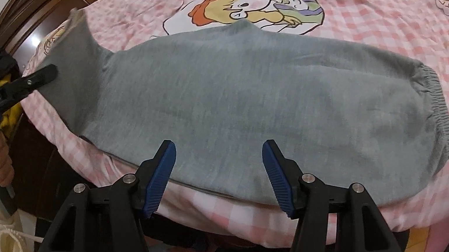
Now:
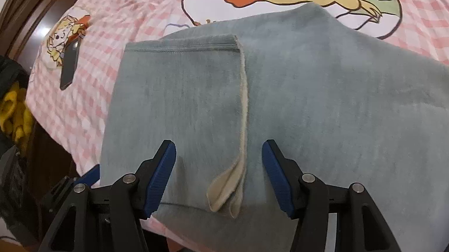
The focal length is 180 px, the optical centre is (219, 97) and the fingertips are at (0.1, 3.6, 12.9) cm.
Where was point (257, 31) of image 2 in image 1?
[206, 37]
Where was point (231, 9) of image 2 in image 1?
[195, 27]
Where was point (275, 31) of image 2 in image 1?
[217, 36]
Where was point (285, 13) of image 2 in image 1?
[225, 26]
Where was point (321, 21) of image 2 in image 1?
[247, 29]
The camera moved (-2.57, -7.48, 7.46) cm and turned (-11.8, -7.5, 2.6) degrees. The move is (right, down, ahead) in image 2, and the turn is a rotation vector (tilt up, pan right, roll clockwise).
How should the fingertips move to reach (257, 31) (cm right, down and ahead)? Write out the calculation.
In image 1: (206, 37)
Lens distortion: small
Corrected for the turn = (206, 37) rotated by (11.8, 7.5, -2.6) degrees = (226, -8)
Disparity in y = -8 - 31 = -39 px
Pixels from centre = -8 - 97 = -105 px
Depth = (focal length * move down - pixels from centre * move ahead) / disparity = (180 * (-7.48) - (-105) * 7.46) / (-39) = (-1346.4 - (-783.3)) / (-39) = -563.1 / (-39) = 14.4 cm
Right of the camera ~ 3.2 cm
Down from the camera ~ -5.6 cm
Offset = (right, down, depth) - fingertips = (3.2, -5.6, 14.4) - (0.1, 3.6, 12.9) = (3.1, -9.2, 1.5) cm
If I closed now, would that point be between the fingertips? no
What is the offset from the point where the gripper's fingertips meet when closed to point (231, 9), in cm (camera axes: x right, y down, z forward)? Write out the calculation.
In image 1: (195, 27)
Lens distortion: small
Corrected for the turn = (195, 27) rotated by (11.8, 7.5, -2.6) degrees = (213, -18)
Disparity in y = -18 - 9 = -27 px
Pixels from centre = -18 - 97 = -115 px
Depth = (focal length * move down - pixels from centre * move ahead) / disparity = (180 * (-7.48) - (-115) * 7.46) / (-27) = (-1346.4 - (-857.9)) / (-27) = -488.5 / (-27) = 18.1 cm
Right of the camera ~ 1.3 cm
Down from the camera ~ -9.6 cm
Offset = (right, down, depth) - fingertips = (1.3, -9.6, 18.1) - (0.1, 3.6, 12.9) = (1.2, -13.2, 5.2) cm
If I closed now, would that point be between the fingertips? no
